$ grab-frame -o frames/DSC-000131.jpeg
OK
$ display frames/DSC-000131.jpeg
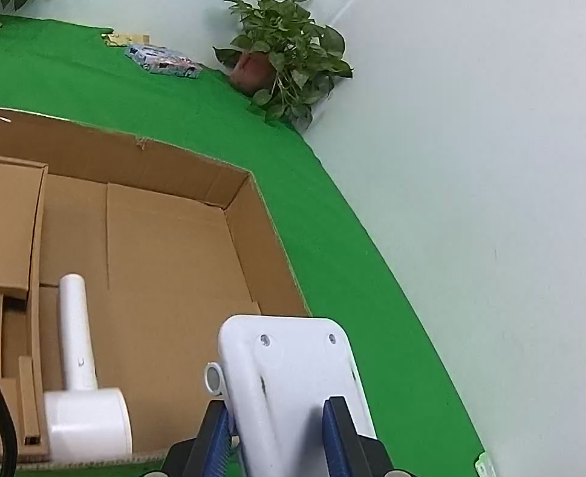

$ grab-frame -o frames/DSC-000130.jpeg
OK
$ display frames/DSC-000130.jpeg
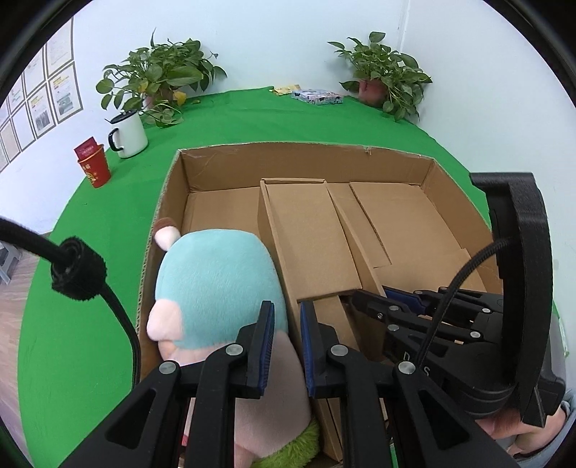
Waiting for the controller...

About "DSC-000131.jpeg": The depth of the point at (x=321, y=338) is 14 cm.
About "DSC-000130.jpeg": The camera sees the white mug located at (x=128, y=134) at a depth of 35 cm.
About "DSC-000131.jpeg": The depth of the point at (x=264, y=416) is 10 cm.
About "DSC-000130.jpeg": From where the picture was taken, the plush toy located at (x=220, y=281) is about 11 cm away.
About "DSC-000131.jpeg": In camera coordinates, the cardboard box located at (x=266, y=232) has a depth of 43 cm.
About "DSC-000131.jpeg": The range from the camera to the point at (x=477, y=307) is 61 cm.
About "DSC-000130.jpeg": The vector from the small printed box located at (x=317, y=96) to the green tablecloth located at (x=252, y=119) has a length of 32 cm.
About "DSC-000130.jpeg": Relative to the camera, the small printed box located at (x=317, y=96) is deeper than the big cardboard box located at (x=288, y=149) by 39 cm.
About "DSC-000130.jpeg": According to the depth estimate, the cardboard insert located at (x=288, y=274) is 17 cm from the camera.
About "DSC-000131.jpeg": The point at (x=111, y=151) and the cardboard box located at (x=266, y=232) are 21 cm apart.
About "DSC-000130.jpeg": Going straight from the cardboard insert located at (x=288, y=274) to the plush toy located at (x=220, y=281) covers 7 cm.
